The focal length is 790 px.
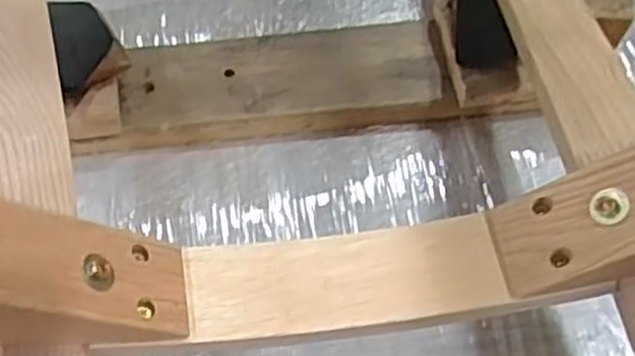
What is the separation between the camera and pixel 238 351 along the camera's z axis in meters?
0.53

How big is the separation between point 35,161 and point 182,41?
0.904ft

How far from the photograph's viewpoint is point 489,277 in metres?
0.44

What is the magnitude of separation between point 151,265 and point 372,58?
316 millimetres

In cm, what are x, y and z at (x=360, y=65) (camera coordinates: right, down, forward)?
(3.3, -9.0, 64.9)

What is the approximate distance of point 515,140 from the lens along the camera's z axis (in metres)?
0.63

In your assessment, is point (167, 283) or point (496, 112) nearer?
point (167, 283)

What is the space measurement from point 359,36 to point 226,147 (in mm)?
150

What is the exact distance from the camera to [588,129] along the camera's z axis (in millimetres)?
467

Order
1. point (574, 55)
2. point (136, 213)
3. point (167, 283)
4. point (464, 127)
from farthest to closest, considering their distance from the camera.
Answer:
1. point (464, 127)
2. point (136, 213)
3. point (574, 55)
4. point (167, 283)

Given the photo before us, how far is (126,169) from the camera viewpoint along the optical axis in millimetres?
598

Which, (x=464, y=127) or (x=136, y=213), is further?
(x=464, y=127)

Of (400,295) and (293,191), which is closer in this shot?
(400,295)

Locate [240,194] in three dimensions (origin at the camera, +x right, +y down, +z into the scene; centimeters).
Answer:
(-5.9, 1.3, 58.9)

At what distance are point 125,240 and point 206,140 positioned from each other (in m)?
0.23

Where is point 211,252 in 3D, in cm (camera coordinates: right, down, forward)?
(-5.8, 4.1, 42.6)

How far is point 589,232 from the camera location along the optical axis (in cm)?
41.1

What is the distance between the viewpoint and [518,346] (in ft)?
1.77

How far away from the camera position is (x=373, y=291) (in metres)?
0.43

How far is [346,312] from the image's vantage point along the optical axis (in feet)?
1.40

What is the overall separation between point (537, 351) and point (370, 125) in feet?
0.70

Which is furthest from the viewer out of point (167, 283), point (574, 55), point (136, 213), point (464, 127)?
point (464, 127)

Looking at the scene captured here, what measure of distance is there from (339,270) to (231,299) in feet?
0.21
